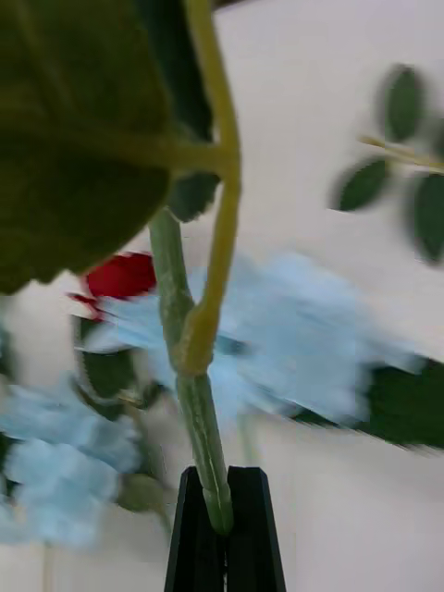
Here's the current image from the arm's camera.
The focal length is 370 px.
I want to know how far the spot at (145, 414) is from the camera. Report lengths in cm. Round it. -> 33
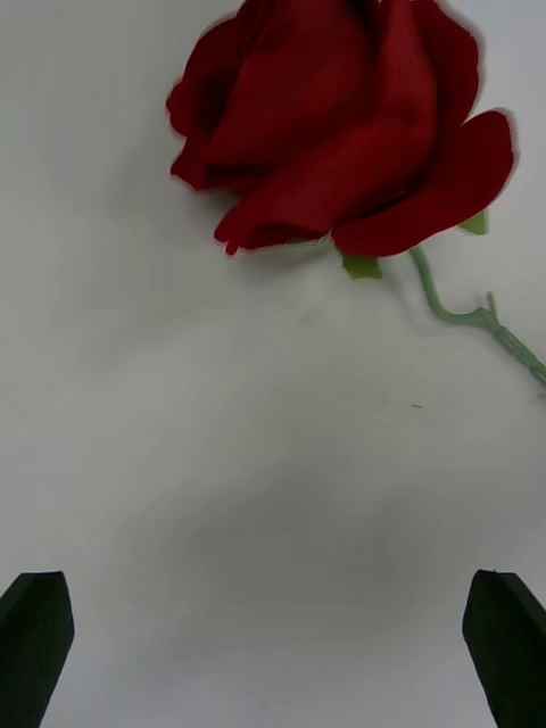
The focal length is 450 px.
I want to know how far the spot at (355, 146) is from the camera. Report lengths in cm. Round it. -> 10
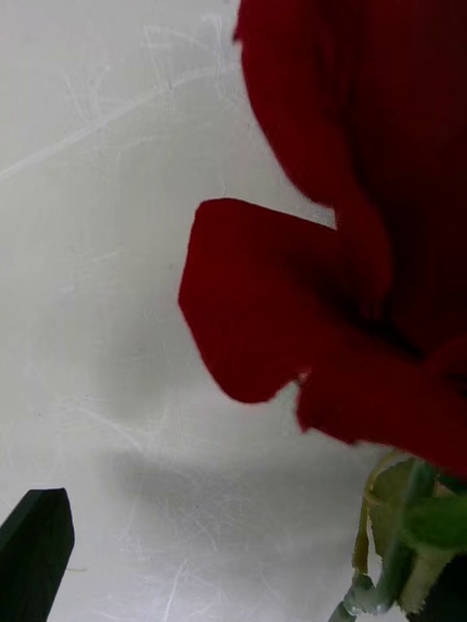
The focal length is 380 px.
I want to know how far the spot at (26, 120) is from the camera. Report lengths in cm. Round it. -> 9
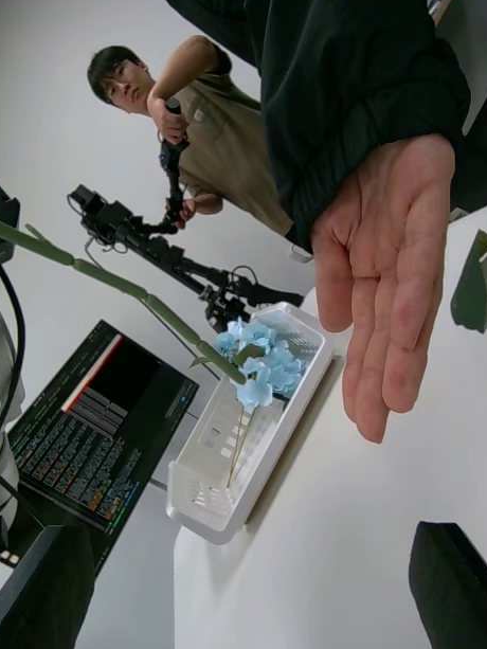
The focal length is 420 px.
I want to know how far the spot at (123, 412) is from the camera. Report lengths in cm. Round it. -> 204
